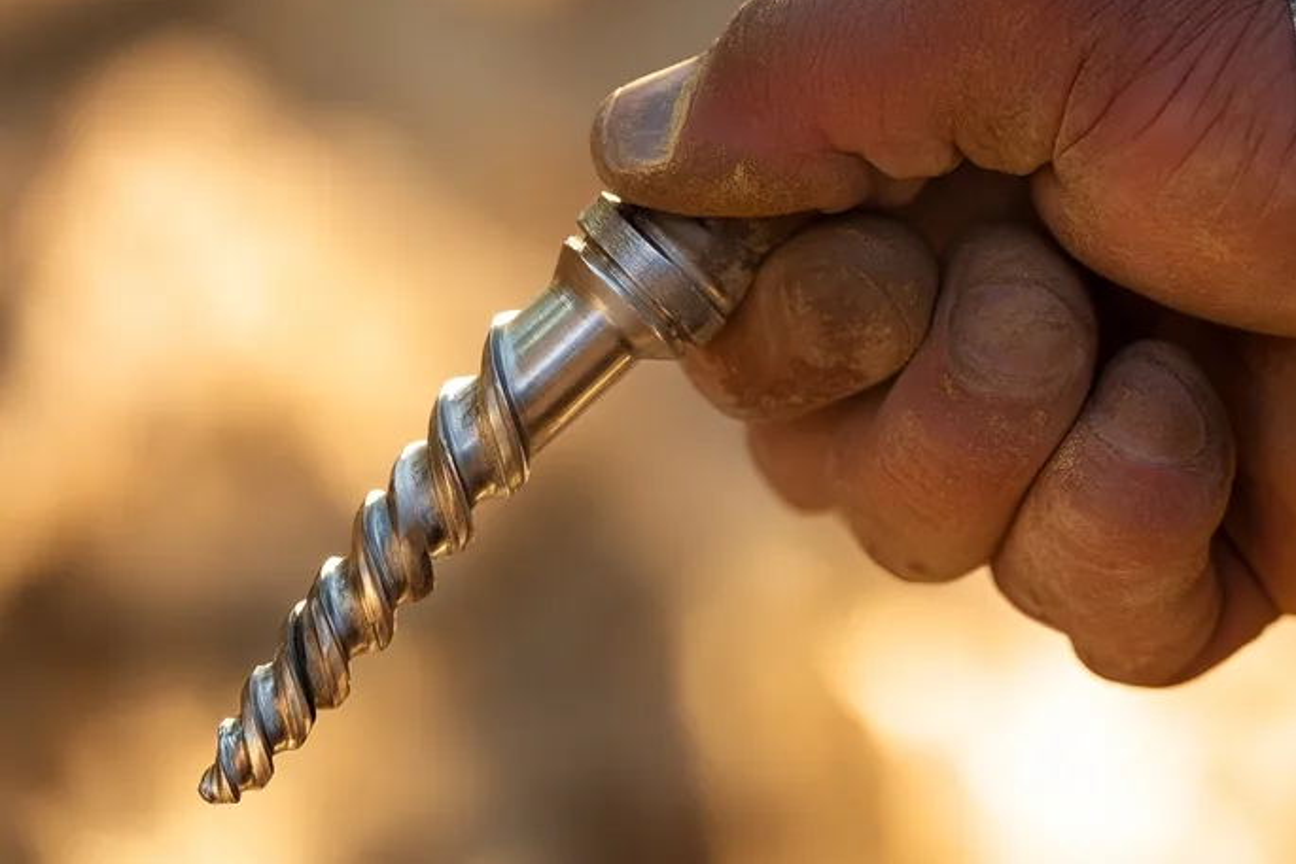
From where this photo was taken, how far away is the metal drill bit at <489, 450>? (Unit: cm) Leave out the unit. 23.4
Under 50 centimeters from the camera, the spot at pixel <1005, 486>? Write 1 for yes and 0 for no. 1
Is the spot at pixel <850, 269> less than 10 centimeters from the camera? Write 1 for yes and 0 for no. 0
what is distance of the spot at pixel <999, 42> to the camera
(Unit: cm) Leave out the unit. 22.9
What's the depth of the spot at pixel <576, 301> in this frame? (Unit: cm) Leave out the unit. 23.4
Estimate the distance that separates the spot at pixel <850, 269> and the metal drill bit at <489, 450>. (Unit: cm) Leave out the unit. 5.0
